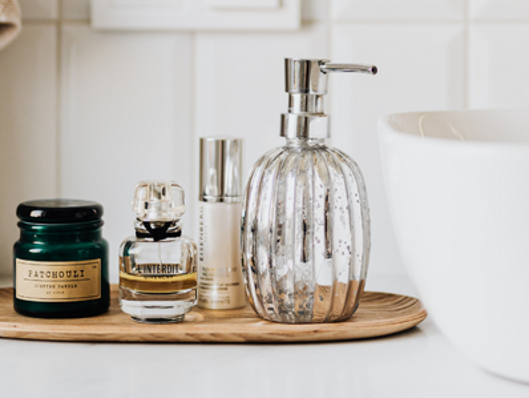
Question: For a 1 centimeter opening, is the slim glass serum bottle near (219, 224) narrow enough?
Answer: nope

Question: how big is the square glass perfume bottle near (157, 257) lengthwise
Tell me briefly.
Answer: Around 8.9 centimeters, longest side.

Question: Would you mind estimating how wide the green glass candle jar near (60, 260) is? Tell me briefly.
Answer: Just about 5.9 centimeters.

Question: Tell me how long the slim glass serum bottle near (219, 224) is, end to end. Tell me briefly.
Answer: 11.5 centimeters.

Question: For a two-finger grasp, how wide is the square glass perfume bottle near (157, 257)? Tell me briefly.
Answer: Something like 4.9 centimeters.

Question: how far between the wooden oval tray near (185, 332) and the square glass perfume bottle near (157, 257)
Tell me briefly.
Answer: Best guess: 5.3 centimeters.

